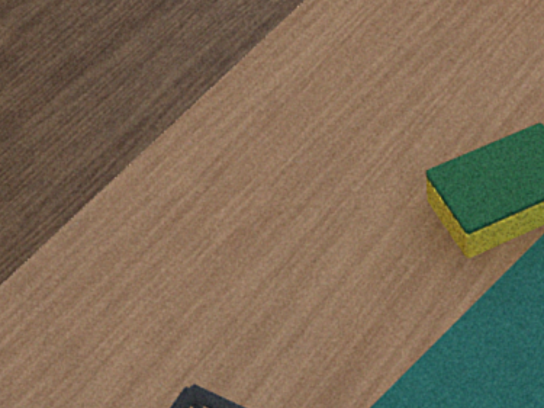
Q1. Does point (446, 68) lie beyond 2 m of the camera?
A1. nope

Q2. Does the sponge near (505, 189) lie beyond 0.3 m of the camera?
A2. yep

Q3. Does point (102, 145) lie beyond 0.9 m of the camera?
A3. yep

